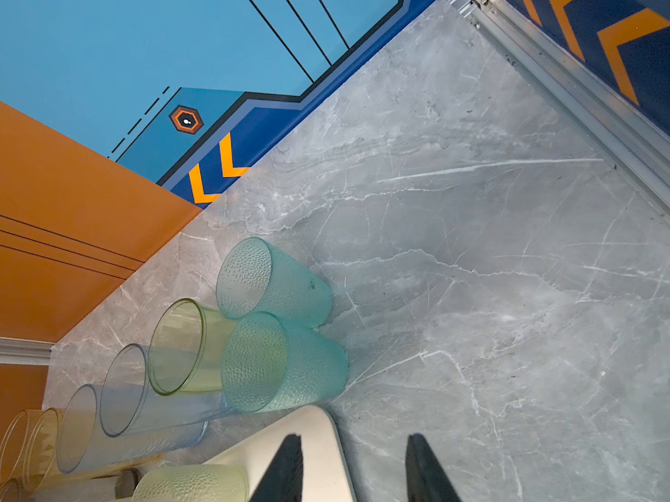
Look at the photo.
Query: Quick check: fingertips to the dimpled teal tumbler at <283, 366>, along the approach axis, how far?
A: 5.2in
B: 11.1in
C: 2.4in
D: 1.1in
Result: A
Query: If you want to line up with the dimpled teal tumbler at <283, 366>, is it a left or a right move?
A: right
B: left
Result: B
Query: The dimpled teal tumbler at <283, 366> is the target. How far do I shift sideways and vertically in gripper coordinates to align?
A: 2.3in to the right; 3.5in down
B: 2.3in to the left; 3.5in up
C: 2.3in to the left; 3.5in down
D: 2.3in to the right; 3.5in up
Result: C
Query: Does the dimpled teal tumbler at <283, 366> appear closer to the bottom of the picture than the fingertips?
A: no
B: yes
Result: A
